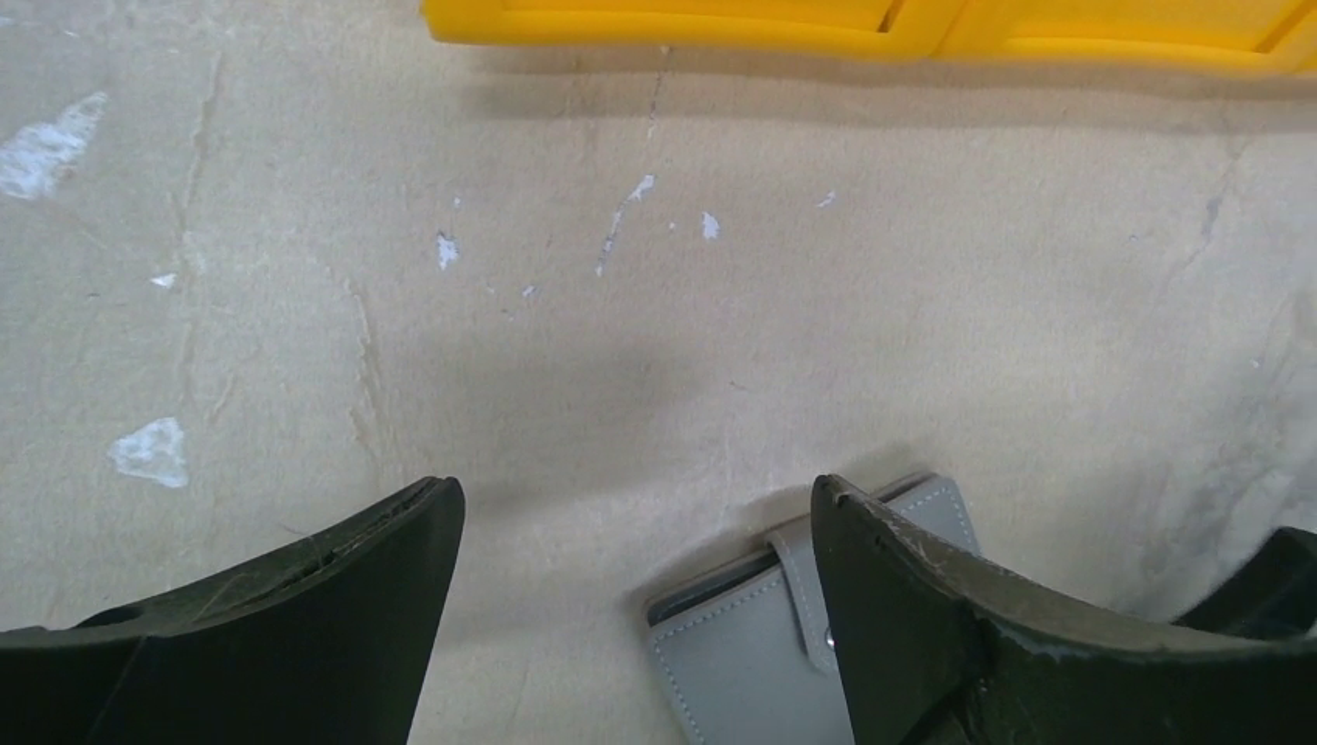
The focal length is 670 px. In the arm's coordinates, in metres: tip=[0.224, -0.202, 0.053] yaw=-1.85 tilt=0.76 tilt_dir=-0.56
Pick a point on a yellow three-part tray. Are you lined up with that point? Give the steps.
Yellow three-part tray: pixel (1246, 38)
Spot straight below the gripper: (602, 452)
Error right in the image ≈ 0.171 m
Error up in the image ≈ 0.117 m
Image right, in the arm's axes = (cos(yaw), sin(yaw)) = (cos(-1.85), sin(-1.85)) = (-0.276, -0.961)
Image up, in the arm's axes = (-sin(yaw), cos(yaw)) = (0.961, -0.276)
Move = error right × image right + error up × image up = 0.171 × (-0.276, -0.961) + 0.117 × (0.961, -0.276) = (0.065, -0.197) m
New position = tip + move = (0.224, -0.202) + (0.065, -0.197) = (0.289, -0.399) m
Length of the move = √(0.065² + (-0.197)²) = 0.207 m
Lined up (within 0.02 m)? 0.207 ≥ 0.02, so no
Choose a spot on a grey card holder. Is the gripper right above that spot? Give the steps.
Grey card holder: pixel (743, 658)
Spot straight below the gripper: (602, 452)
Error right in the image ≈ 0.038 m
Error up in the image ≈ -0.059 m
Image right, in the arm's axes = (cos(yaw), sin(yaw)) = (cos(-1.85), sin(-1.85)) = (-0.276, -0.961)
Image up, in the arm's axes = (-sin(yaw), cos(yaw)) = (0.961, -0.276)
Move = error right × image right + error up × image up = 0.038 × (-0.276, -0.961) + (-0.059) × (0.961, -0.276) = (-0.067, -0.020) m
New position = tip + move = (0.224, -0.202) + (-0.067, -0.020) = (0.157, -0.222) m
Length of the move = √((-0.067)² + (-0.020)²) = 0.070 m
Lined up (within 0.02 m)? 0.070 ≥ 0.02, so no
